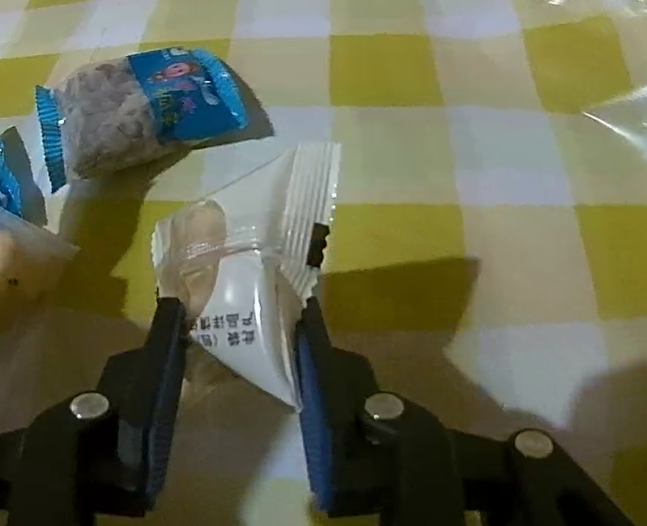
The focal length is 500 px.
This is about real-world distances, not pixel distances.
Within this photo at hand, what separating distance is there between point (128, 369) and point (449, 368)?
4.58 inches

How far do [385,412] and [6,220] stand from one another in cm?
18.1

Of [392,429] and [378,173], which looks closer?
[392,429]

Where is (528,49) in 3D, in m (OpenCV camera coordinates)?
(0.113, -0.106, 0.230)

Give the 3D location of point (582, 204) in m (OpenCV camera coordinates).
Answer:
(0.116, -0.021, 0.198)

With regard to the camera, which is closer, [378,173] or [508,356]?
[508,356]

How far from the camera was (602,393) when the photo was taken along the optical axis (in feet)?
0.537

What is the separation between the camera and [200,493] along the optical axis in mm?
151

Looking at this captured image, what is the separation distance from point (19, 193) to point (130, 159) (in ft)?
0.205

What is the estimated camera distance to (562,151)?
0.687 feet

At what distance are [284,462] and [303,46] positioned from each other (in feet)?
0.650

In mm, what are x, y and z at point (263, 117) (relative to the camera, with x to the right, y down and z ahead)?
(-27, -67, 222)

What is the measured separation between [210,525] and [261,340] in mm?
84

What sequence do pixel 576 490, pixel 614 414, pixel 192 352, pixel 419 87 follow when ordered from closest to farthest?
pixel 576 490 < pixel 192 352 < pixel 614 414 < pixel 419 87

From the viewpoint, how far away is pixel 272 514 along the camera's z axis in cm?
14.9

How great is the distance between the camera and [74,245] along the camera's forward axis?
0.627ft

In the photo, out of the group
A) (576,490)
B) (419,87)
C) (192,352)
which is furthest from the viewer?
(419,87)

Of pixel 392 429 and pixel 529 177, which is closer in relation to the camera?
pixel 392 429

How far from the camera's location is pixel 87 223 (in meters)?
0.196

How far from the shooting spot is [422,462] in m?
0.073

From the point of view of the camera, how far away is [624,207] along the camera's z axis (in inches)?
7.68

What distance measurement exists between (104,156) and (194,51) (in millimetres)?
87

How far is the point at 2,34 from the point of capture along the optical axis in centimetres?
26.2
